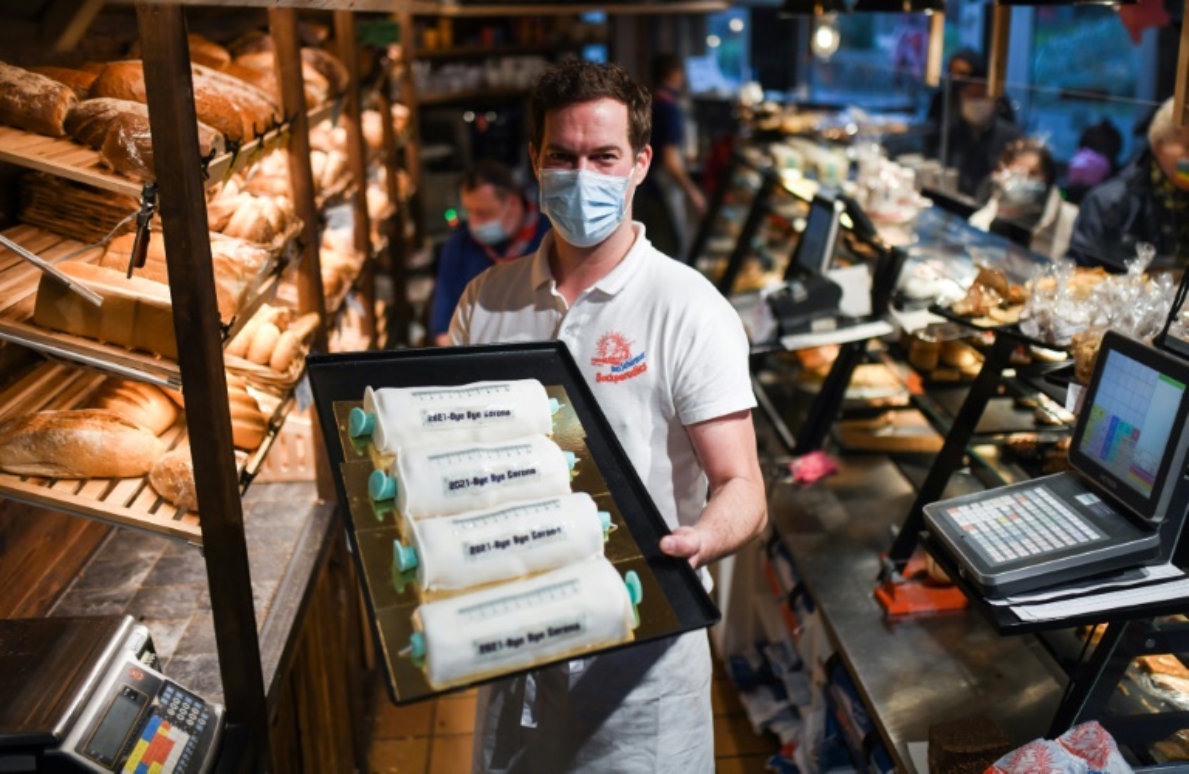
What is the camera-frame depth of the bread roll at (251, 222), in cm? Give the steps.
Edge pixels: (222, 231), (279, 230)
True size across the view ≈ 14.1 cm
Apparent size = √((279 − 222)² + (231 − 230)²) = 57 px
Focal length ≈ 1100 px
Distance from the camera = focal length × true size ÷ apparent size = 1100 × 14.1 ÷ 57 = 272.1 cm
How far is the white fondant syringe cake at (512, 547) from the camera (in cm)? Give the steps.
Edge pixels: (394, 563), (605, 525)
True size across the view ≈ 30.1 cm
Apparent size = √((605 − 394)² + (563 − 525)²) = 214 px
Distance from the camera = focal length × true size ÷ apparent size = 1100 × 30.1 ÷ 214 = 154.7 cm
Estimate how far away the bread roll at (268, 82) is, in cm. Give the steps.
Edge pixels: (230, 67), (330, 95)
True size across the view ≈ 32.9 cm
Apparent size = √((330 − 230)² + (95 − 67)²) = 104 px
Distance from the camera = focal length × true size ÷ apparent size = 1100 × 32.9 ÷ 104 = 348.0 cm
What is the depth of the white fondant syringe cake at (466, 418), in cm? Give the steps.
Edge pixels: (349, 420), (558, 408)
True size across the view ≈ 32.9 cm
Apparent size = √((558 − 349)² + (420 − 408)²) = 209 px
Distance from the camera = focal length × true size ÷ apparent size = 1100 × 32.9 ÷ 209 = 173.2 cm
